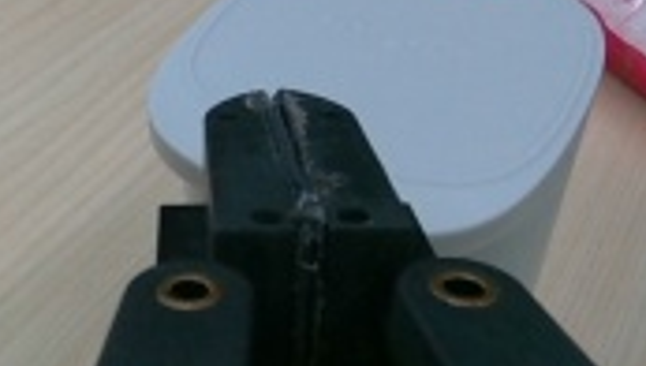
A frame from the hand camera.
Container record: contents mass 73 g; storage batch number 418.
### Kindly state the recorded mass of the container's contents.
73 g

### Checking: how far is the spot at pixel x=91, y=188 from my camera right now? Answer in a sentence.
The range from the camera to the spot at pixel x=91, y=188 is 28.7 centimetres.

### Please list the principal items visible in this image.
Black gripper, white lidded container, pinkish-red object, wooden surface

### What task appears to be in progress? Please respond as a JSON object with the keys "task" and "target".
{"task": "approaching or positioning over an object", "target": "white lidded container"}

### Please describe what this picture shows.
A worn black gripper is positioned in front of a white lidded container on a light wood-grain surface, with part of a pinkish-red object visible at the upper right.

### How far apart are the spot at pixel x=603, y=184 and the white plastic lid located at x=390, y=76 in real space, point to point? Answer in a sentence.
From the spot at pixel x=603, y=184 to the white plastic lid located at x=390, y=76 it is 18.3 centimetres.

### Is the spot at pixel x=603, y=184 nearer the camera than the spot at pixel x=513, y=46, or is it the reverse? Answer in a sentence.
Weighing the spot at pixel x=603, y=184 against the spot at pixel x=513, y=46 for camera distance, the nearer is the spot at pixel x=513, y=46.

